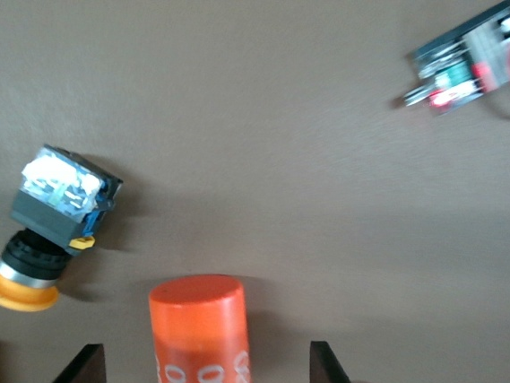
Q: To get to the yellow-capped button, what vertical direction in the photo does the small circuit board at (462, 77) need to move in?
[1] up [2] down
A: [2]
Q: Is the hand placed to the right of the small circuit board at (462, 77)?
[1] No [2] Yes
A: [1]
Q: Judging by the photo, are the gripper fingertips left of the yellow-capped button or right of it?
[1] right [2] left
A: [1]
